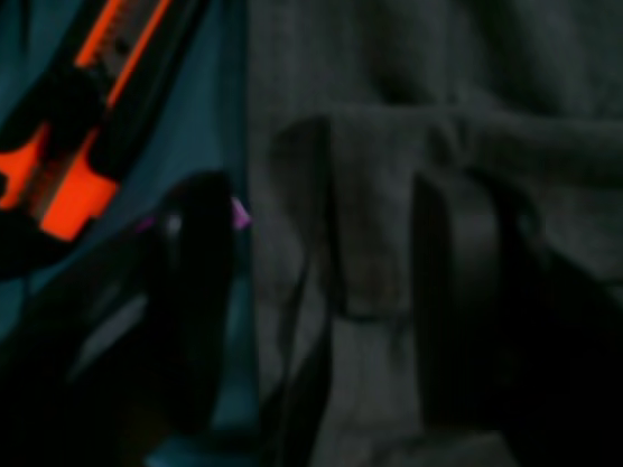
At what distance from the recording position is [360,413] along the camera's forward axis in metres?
0.199

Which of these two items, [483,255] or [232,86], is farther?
[232,86]

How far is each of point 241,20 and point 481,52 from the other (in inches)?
3.21

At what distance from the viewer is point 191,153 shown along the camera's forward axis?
21.3 cm

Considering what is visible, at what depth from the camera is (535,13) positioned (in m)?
0.202

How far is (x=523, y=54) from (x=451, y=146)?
0.127ft

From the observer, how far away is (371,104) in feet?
0.677

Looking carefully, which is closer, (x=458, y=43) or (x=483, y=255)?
(x=483, y=255)

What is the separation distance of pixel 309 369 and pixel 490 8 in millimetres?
135

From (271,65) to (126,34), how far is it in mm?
47

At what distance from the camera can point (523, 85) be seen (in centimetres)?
20.1

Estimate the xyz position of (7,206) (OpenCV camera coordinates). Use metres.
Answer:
(-0.097, -0.008, 0.201)

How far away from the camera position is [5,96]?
0.219m

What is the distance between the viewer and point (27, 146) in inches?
7.89

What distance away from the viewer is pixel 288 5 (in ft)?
0.693

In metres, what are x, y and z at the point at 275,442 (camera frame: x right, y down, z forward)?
(-0.012, 0.071, 0.202)

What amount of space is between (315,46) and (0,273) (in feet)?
0.423

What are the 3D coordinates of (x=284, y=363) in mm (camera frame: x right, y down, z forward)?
(-9, 44, 204)

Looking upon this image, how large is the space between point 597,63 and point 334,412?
5.71 inches

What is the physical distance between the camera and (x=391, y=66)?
0.677 feet
